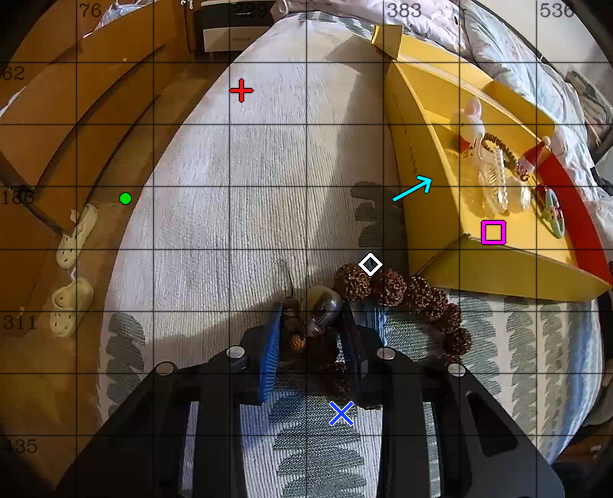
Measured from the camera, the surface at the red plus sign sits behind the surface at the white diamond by 3.0 inches.
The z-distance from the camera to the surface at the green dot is 23.7 inches.
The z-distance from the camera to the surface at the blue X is 4.0 inches.
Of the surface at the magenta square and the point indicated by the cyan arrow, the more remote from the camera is the surface at the magenta square.
